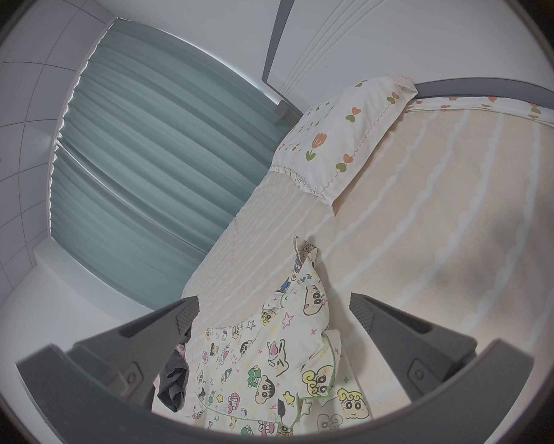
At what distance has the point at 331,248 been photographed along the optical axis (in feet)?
0.974

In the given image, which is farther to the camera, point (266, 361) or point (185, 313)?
point (266, 361)

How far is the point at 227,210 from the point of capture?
1550 mm

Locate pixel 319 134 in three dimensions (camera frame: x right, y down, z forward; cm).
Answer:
(11.2, -22.8, 38.1)

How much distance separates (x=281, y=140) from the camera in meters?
1.406

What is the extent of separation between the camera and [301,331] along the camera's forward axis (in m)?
0.187

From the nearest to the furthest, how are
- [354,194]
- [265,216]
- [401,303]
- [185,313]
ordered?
1. [185,313]
2. [401,303]
3. [354,194]
4. [265,216]

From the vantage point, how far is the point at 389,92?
0.920ft

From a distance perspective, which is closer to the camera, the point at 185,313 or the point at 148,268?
the point at 185,313

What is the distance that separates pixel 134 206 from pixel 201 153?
3.084 feet

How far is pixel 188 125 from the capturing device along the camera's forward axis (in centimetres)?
115.4

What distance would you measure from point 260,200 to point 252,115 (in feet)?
2.970

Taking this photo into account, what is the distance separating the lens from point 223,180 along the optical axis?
1.424 metres

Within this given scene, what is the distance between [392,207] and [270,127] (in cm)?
140.9

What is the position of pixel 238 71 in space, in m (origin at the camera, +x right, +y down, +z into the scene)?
(-0.307, -1.238, 0.987)

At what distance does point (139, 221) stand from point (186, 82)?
58.23 inches

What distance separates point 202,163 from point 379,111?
1.403 m

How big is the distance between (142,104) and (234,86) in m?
0.870

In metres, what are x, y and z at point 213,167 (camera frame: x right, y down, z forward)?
(-0.577, -0.495, 1.361)

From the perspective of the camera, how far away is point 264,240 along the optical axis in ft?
1.838

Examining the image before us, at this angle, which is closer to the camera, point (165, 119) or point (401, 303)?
point (401, 303)

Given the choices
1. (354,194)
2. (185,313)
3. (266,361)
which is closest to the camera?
(185,313)

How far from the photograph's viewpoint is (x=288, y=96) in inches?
33.96
